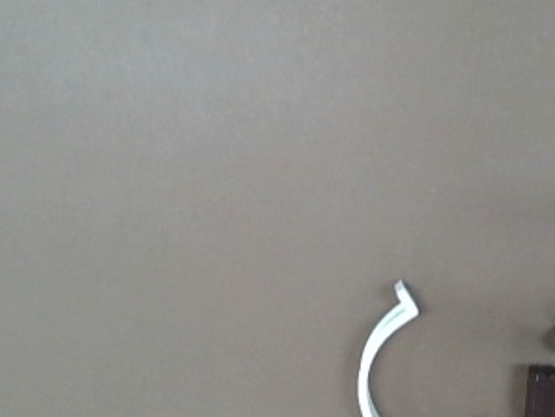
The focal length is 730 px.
How far away from the viewer does the white curved clip located at <374, 414> sit? Report lengths in mm. Roughly is fine.
616 millimeters.

Guess how far the spot at <292, 309> is from the lens. Report lengths in mm. Roughly is fine.
631 millimeters.

Work out how far the spot at <483, 36> is from the camera's viewpoint. Report lengths in mm. Roughly is fine.
577 millimeters.

